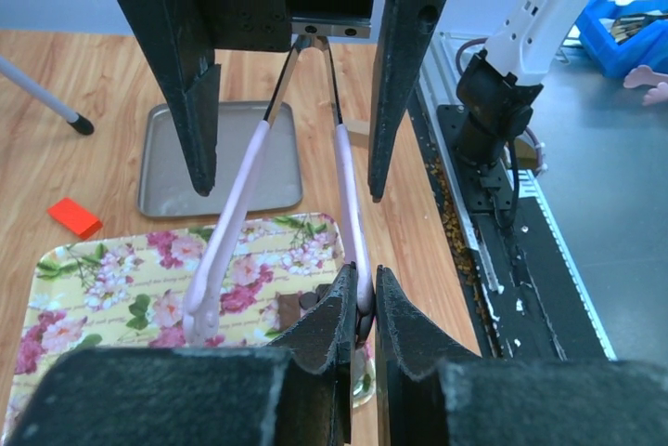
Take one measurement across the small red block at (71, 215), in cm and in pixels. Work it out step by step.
Actual span: about 5.4 cm
Endpoints: (55, 203), (95, 232)
Span in the image = sqrt((95 - 55)^2 + (232 - 203)^2) = 49 px
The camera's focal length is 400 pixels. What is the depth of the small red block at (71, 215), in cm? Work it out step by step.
Distance = focal length * actual span / span in the image = 400 * 5.4 / 49 = 44.1 cm
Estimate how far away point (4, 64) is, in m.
0.387
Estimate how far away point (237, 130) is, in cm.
53.4
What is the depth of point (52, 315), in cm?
37.0
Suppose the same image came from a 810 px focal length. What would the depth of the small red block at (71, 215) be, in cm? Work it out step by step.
Distance = focal length * actual span / span in the image = 810 * 5.4 / 49 = 89.3 cm
